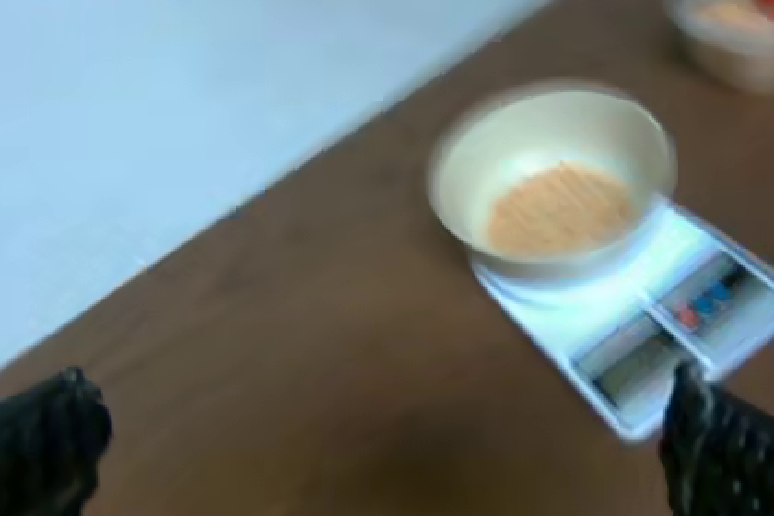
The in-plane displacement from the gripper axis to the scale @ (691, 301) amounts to 0.210 meters to the right and 0.175 meters down.
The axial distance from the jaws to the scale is 0.269 meters.
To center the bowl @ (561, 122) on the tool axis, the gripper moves 0.142 meters to the right and 0.090 meters down.
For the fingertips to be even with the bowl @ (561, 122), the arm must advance 0.400 meters.
